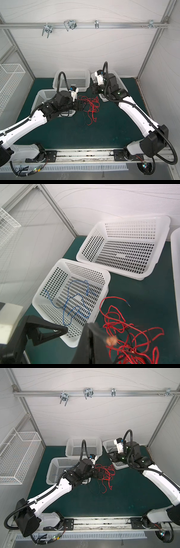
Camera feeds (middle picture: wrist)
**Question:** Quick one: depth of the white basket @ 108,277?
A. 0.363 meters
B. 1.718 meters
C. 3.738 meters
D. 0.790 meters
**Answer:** A

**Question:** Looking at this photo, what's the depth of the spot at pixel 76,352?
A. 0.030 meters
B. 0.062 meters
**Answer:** B

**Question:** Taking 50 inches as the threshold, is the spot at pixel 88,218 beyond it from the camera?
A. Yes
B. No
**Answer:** B

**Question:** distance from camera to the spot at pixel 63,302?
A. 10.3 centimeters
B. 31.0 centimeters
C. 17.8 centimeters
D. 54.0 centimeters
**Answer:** D

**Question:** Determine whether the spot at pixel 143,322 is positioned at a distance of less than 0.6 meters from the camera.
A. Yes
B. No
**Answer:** A

